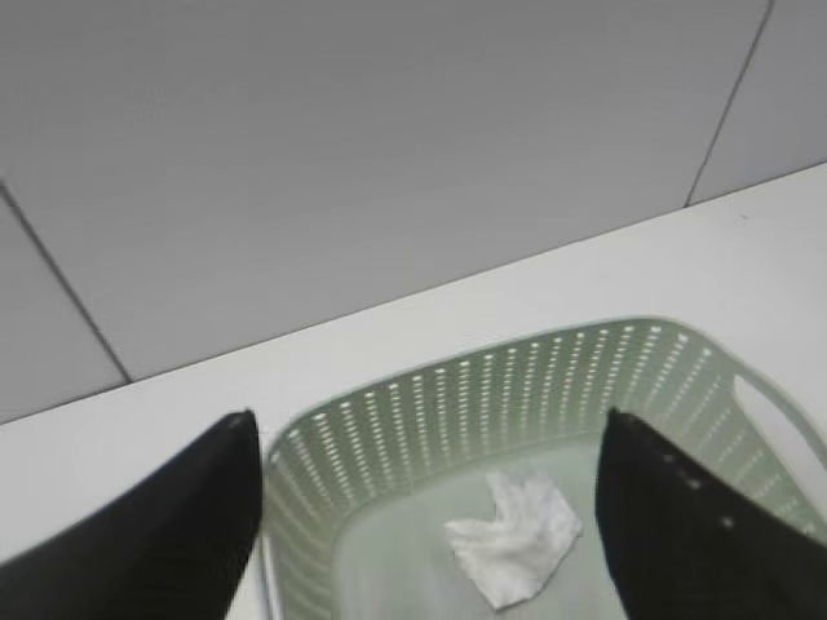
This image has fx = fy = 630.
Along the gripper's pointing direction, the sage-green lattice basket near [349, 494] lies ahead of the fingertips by 18.7 centimeters.
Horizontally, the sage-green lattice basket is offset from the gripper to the left.
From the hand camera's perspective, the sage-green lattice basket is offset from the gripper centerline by 15.9 centimeters down.
